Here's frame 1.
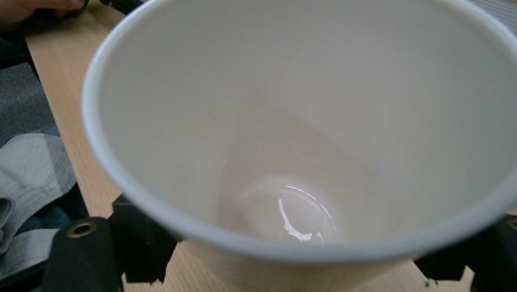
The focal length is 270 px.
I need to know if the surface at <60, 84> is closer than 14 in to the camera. Yes.
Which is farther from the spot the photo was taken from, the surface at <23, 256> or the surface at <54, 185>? The surface at <54, 185>.
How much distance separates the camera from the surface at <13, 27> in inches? 12.5 in.
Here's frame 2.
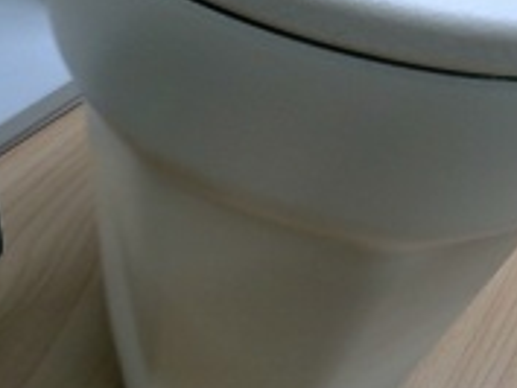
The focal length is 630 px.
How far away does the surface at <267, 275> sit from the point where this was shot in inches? 3.7 in.
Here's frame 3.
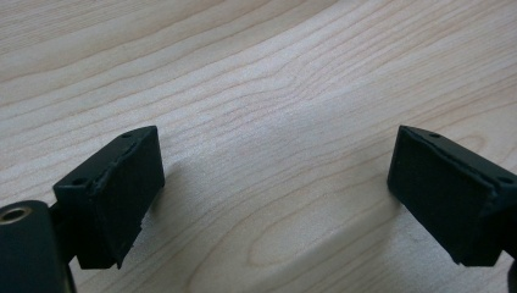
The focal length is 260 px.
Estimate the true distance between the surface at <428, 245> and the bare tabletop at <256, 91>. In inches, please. 3.4 in.
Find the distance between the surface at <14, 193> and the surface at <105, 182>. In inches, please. 2.5 in.
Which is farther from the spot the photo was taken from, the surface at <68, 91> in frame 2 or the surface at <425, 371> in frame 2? The surface at <68, 91> in frame 2.
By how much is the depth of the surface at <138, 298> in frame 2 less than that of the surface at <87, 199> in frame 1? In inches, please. 2.7 in.
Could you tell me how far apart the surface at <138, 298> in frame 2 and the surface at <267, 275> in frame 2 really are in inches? 1.4 in.
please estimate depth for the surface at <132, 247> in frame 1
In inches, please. 2.6 in.
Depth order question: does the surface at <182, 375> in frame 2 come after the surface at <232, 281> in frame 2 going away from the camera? Yes.
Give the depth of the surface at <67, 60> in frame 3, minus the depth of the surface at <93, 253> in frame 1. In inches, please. 2.5 in.
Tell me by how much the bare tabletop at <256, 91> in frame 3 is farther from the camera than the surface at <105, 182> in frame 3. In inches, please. 2.1 in.
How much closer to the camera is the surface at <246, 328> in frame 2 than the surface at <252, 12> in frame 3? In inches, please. 1.1 in.
